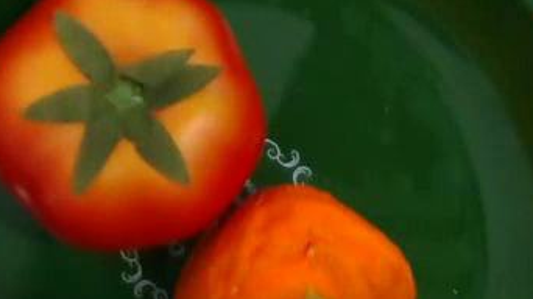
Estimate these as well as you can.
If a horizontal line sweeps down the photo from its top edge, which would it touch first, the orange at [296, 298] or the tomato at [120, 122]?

the tomato

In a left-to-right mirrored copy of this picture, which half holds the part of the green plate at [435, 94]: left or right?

left

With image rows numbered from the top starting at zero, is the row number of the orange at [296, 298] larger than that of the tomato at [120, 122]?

yes

